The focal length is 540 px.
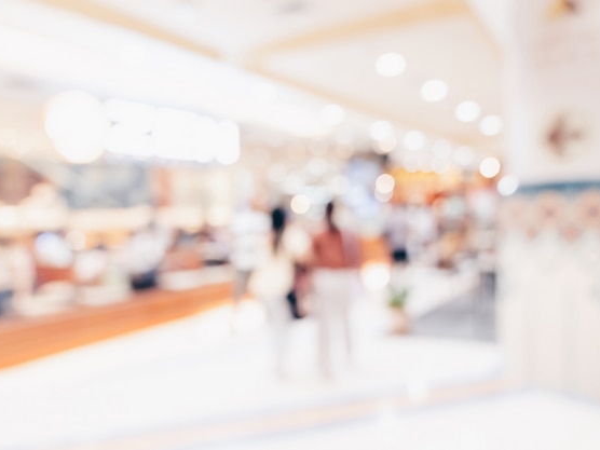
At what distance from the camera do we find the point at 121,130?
315 inches

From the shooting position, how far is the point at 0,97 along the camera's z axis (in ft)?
26.1

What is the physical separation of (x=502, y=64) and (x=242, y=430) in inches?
227

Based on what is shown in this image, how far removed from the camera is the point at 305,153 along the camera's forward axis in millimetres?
15218

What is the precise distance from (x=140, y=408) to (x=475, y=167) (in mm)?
18324

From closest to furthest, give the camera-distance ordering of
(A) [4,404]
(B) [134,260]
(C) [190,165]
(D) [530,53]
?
(D) [530,53] < (A) [4,404] < (B) [134,260] < (C) [190,165]

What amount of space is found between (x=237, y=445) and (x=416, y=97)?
7.92 meters

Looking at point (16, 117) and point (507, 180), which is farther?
point (16, 117)

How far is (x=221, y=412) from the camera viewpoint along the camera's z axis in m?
3.82

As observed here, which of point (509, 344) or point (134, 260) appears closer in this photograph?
point (509, 344)

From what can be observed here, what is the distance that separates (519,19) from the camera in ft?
9.20

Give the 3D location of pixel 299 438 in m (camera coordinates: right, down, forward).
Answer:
(0.00, 1.13, 2.89)

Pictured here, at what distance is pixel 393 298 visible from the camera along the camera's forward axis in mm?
6577

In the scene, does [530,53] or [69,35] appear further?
[69,35]

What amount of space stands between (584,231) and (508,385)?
918mm

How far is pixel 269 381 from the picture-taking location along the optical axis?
15.7 ft

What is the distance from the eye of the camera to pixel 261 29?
584 centimetres

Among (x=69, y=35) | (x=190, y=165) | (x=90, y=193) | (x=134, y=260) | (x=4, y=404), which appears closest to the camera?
(x=4, y=404)

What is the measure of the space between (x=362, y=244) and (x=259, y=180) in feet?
11.2

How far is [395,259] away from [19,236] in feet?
21.8

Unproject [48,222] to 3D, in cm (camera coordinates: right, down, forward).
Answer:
(-427, -4, 927)

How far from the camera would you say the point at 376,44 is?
19.7ft

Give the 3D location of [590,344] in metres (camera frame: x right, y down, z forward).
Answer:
(1.44, 0.59, 2.67)
